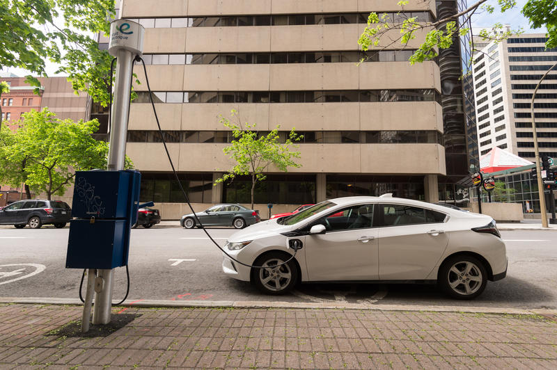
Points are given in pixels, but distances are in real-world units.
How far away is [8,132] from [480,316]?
44653mm

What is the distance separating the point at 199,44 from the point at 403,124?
1909cm

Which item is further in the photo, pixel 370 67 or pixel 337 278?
pixel 370 67

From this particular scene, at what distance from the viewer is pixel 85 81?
263 inches

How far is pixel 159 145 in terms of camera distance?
75.5ft

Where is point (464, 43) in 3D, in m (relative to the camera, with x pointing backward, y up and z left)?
(-25.59, 13.57, -17.84)

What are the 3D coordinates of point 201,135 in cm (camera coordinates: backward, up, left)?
(-2320, 432, 668)

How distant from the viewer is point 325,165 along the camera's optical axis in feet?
73.5

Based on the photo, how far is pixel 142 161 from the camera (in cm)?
2325

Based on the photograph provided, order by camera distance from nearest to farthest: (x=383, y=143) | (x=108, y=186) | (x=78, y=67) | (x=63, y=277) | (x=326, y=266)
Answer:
(x=108, y=186) < (x=326, y=266) < (x=63, y=277) < (x=78, y=67) < (x=383, y=143)

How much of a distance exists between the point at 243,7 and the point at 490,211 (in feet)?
93.1

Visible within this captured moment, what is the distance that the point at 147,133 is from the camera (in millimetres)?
23531

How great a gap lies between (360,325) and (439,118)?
24169mm

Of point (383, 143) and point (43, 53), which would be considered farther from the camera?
point (383, 143)

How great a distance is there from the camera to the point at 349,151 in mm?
22250

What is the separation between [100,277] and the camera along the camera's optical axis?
9.20 ft

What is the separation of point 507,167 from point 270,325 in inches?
1549

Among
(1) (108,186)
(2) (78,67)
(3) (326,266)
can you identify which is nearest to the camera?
(1) (108,186)

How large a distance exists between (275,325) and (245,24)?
26955 millimetres

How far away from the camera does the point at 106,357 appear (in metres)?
2.26

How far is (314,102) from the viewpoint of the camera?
23.0 meters

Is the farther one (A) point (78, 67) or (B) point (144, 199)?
(B) point (144, 199)

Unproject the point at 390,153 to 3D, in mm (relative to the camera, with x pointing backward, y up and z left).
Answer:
(-22047, 2613, -9218)
